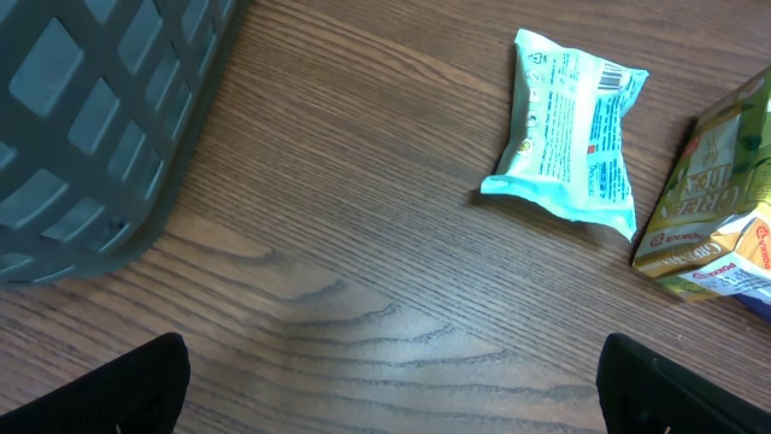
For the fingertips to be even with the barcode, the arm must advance 0.184 m.
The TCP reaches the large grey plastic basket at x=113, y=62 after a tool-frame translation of 0.086 m to the left, 0.063 m up and 0.060 m forward.
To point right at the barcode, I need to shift 0.139 m to the right and 0.044 m up.
